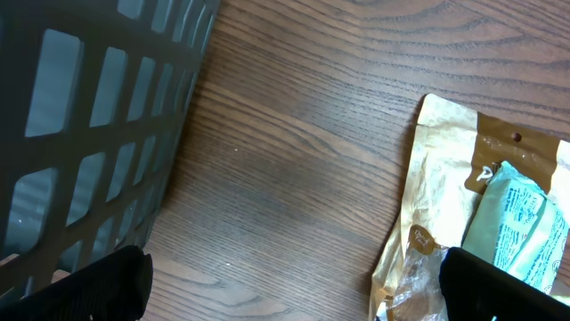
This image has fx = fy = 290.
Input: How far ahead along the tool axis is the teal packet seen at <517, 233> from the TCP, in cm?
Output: 8.2cm
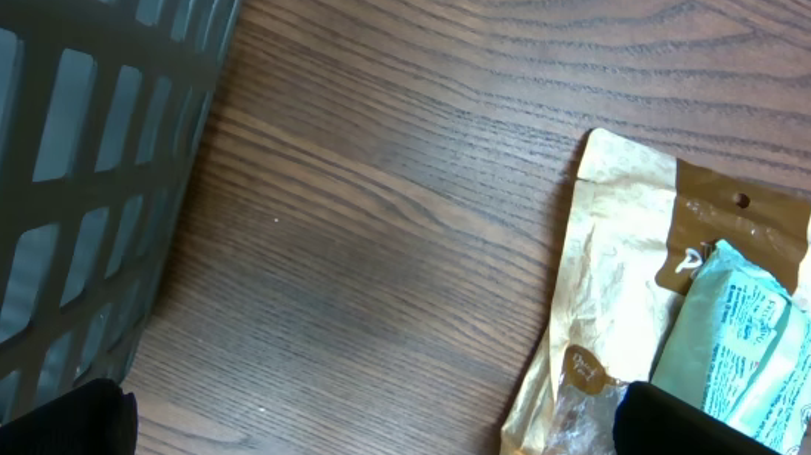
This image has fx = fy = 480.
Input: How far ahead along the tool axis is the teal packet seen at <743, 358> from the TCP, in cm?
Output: 8.0cm
